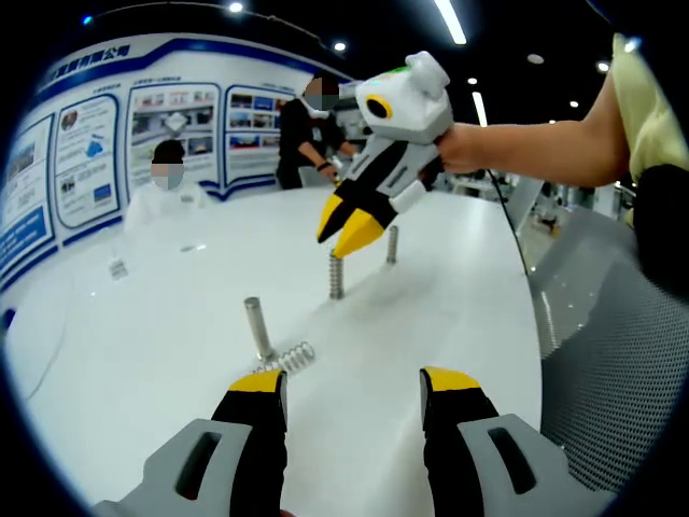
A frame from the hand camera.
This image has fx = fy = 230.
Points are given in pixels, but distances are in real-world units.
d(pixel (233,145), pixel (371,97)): 93.2 inches.
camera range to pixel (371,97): 6.0 inches.
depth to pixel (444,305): 9.9 inches.
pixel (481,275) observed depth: 12.8 inches.
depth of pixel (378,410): 5.3 inches.
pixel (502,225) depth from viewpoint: 26.2 inches.
